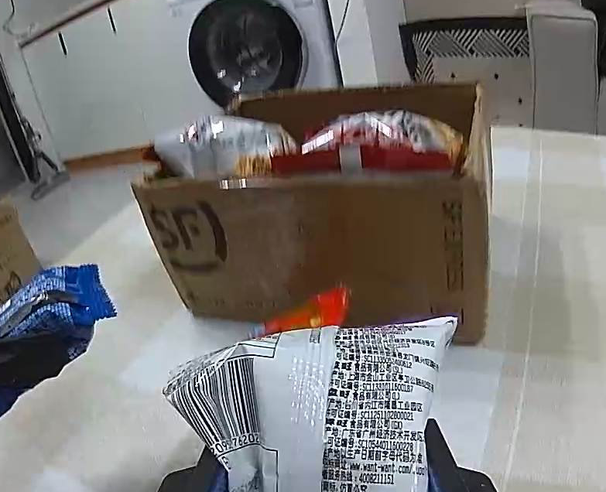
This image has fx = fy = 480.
Prompt: Can you measure the spot at pixel column 324, row 122 to the spot at pixel column 12, row 264?
(A) 0.835 m (B) 2.695 m (C) 1.500 m
Response: C

Prompt: What's the distance from my viewpoint to the spot at pixel column 15, row 355?
(A) 0.211 m (B) 0.147 m
Response: B

Prompt: Looking at this photo, what's the depth of the spot at pixel column 217, row 461?
(A) 0.093 m (B) 0.199 m
Response: A

Prompt: How far from the spot at pixel column 165, row 89 is the spot at pixel column 591, row 7?
(A) 18.395 m (B) 3.892 m (C) 8.461 m (D) 1.790 m
Response: D

Prompt: Which is at a greater distance from the camera, the spot at pixel column 165, row 89 or the spot at pixel column 501, row 374?
(A) the spot at pixel column 501, row 374 (B) the spot at pixel column 165, row 89
Response: B

Prompt: Compute the depth of the spot at pixel column 12, row 264 in camera coordinates.
(A) 1.453 m (B) 2.353 m
Response: A

Prompt: What's the distance from my viewpoint to the spot at pixel column 591, row 7?
(A) 3.834 m (B) 0.591 m (C) 1.102 m (D) 2.056 m
Response: C

Prompt: Give the depth of the spot at pixel column 324, row 122 relative to the camera.
(A) 0.380 m (B) 1.584 m (C) 0.186 m (D) 0.776 m
Response: A

